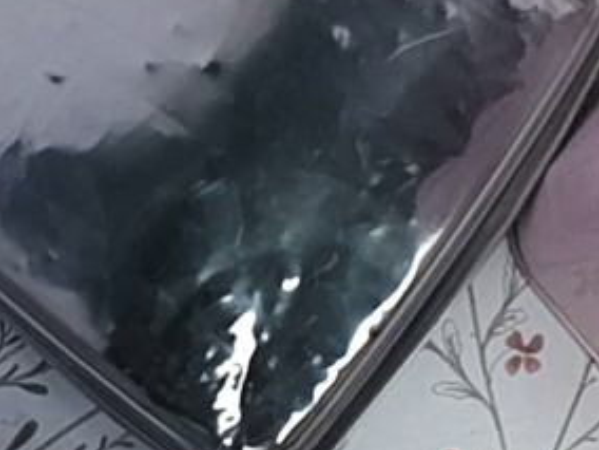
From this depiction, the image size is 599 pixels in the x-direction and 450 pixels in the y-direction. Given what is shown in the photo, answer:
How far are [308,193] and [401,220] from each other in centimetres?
2.3

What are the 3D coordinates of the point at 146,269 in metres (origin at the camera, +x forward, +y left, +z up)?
(0.158, 0.034, -0.010)

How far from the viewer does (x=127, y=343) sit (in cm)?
15.5

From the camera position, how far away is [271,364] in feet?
0.529

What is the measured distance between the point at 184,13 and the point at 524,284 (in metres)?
0.108

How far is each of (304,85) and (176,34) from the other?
0.108 ft

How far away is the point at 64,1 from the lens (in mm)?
161

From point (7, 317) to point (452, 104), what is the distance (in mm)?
117

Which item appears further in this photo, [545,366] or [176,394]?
[545,366]

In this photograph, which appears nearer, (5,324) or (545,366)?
(5,324)

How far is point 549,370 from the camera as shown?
0.177 metres

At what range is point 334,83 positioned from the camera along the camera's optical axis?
0.559ft

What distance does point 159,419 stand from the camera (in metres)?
0.155

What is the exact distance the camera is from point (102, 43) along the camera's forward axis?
0.529 feet

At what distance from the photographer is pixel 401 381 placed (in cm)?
16.9

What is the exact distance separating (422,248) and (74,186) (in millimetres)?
83

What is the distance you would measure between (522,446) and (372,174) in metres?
0.079

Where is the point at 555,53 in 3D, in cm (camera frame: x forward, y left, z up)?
(18.4, -7.0, 4.6)

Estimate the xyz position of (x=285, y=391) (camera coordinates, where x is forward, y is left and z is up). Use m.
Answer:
(0.161, 0.003, -0.038)

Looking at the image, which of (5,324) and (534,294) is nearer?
(5,324)

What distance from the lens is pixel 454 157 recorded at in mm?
174
